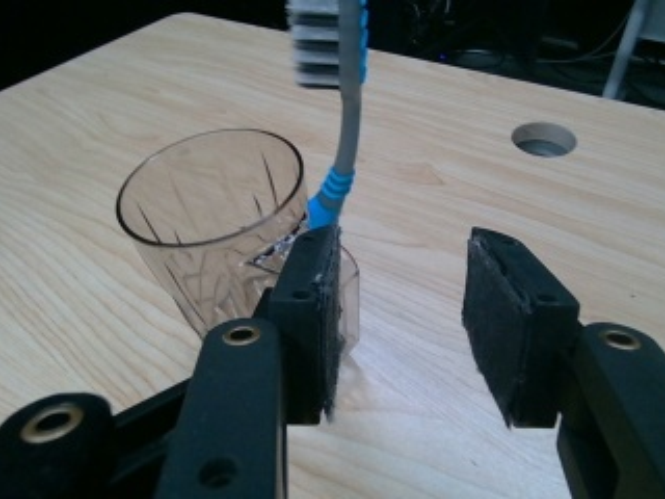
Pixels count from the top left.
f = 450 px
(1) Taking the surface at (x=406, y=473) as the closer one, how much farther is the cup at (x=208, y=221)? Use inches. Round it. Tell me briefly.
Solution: The range offset of the cup at (x=208, y=221) beyond the surface at (x=406, y=473) is 2 in.
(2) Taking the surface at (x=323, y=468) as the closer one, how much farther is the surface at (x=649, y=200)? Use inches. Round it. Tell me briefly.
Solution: The range offset of the surface at (x=649, y=200) beyond the surface at (x=323, y=468) is 3 in.
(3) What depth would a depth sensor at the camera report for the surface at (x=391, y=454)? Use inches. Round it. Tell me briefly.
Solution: The surface at (x=391, y=454) lies at roughly 8 in from the camera.
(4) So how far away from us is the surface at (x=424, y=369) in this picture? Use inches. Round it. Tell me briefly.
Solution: From the lens, the surface at (x=424, y=369) is about 9 in away.
